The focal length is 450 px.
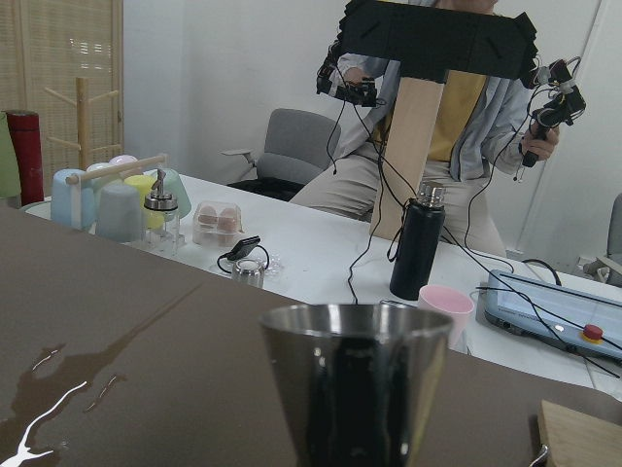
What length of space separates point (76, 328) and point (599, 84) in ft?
7.67

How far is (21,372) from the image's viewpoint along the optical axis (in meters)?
0.41

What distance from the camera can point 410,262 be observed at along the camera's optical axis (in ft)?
2.79

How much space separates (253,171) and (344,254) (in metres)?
1.64

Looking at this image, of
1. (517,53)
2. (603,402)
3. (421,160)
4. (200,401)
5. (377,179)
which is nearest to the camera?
(200,401)

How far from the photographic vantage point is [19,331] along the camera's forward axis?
0.46 meters

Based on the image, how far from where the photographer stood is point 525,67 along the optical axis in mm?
981

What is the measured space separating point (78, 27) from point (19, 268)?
142.0 cm

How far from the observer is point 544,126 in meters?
1.14

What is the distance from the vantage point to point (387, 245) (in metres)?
1.13

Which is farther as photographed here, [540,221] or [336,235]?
[540,221]

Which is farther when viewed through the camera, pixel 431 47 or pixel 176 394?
pixel 431 47

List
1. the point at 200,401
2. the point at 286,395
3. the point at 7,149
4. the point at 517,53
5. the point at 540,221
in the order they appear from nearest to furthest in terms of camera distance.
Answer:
1. the point at 286,395
2. the point at 200,401
3. the point at 7,149
4. the point at 517,53
5. the point at 540,221

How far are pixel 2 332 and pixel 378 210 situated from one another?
33.82 inches

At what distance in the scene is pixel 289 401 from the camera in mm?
232

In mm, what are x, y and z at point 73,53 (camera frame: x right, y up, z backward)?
(-879, 675, -1662)

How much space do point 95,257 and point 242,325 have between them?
25.2 centimetres

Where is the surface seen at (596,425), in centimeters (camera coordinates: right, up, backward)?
(27.6, -18.4, -43.5)

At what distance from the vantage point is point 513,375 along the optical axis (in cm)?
52.2

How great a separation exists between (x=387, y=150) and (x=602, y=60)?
1544mm

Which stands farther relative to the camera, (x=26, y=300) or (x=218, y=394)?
(x=26, y=300)

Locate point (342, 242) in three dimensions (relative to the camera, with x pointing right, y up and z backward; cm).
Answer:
(7.6, -1.6, -110.7)

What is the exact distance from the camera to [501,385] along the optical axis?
500mm
